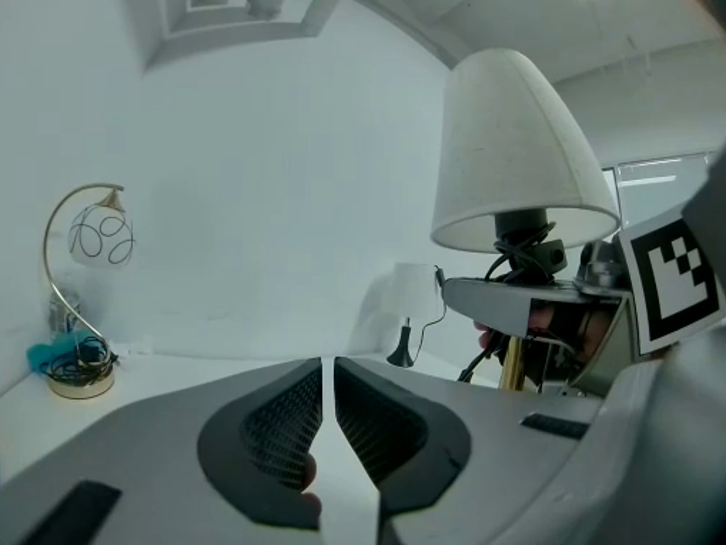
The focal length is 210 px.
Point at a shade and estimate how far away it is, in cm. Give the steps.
Pixel: (411, 294)
Opposite edges: (410, 317), (413, 264)
Size in the image = sqrt((413 - 410)^2 + (317 - 264)^2) = 53 px
Actual size: about 17.3 cm
Distance = focal length * actual size / size in the image = 210 * 17.3 / 53 = 68.5 cm
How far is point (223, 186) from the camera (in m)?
0.57
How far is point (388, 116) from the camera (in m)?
0.83
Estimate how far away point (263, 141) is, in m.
0.62
